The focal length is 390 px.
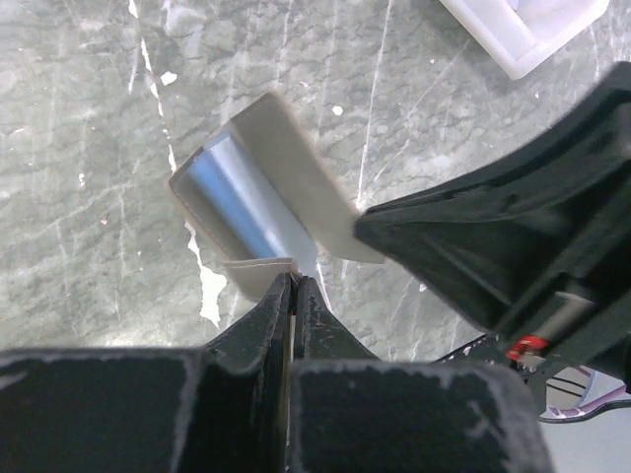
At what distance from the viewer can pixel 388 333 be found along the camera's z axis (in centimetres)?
31.5

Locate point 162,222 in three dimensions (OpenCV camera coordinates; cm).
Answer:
(-9.0, -1.0, 22.7)

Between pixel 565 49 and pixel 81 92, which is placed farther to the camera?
pixel 565 49

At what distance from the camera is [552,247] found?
0.134m

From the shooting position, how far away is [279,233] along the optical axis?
19.3cm

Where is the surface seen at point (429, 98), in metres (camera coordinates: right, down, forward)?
(0.091, -0.112, 0.306)

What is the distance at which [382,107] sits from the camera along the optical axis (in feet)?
0.943

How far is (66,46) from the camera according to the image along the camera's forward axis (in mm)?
196

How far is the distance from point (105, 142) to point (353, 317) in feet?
0.666

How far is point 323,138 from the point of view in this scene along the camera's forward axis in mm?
268

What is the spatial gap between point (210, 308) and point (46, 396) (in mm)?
220

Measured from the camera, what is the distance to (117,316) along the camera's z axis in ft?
0.726

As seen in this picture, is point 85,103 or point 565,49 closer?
point 85,103

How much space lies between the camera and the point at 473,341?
364mm

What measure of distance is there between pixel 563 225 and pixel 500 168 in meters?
0.034

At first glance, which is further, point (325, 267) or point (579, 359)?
point (325, 267)

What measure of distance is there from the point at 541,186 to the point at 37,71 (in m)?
0.232
